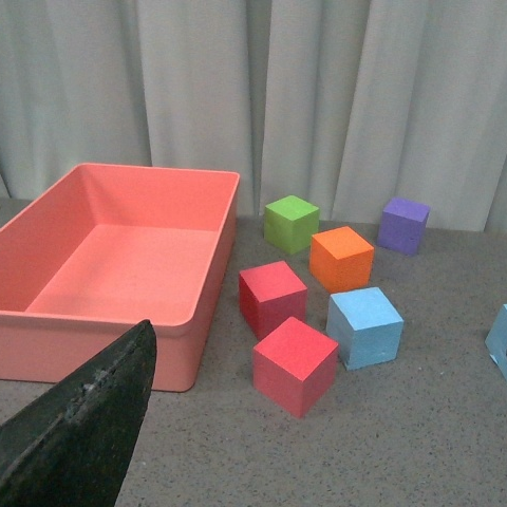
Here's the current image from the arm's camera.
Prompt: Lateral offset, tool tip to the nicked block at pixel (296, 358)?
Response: left 0.004 m

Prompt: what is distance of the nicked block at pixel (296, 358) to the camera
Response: approximately 0.384 m

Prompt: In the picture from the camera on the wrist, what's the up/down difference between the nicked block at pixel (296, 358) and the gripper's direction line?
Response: down 0.203 m

